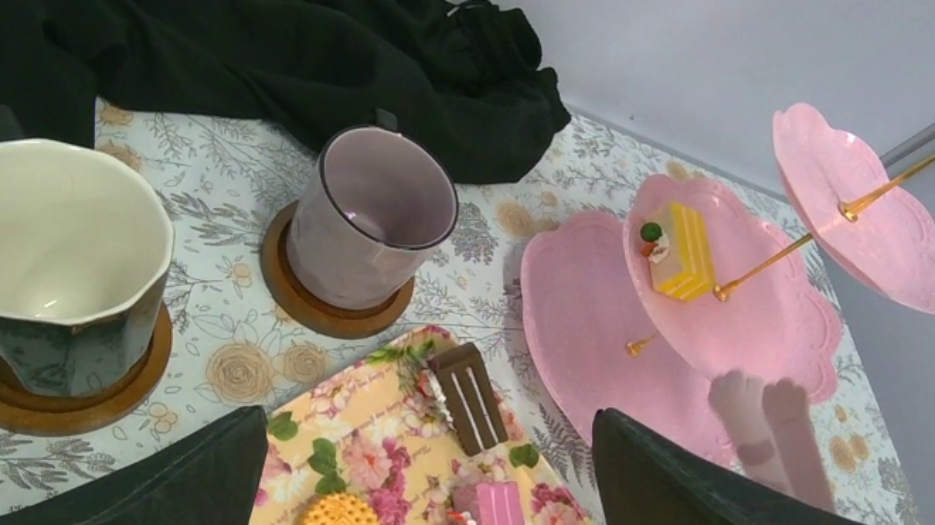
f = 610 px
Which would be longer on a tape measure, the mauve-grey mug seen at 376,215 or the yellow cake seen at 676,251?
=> The mauve-grey mug
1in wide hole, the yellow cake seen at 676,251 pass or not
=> No
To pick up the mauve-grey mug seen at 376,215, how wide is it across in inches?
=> 3.1in
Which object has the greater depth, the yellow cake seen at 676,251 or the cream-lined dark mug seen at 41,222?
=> The yellow cake
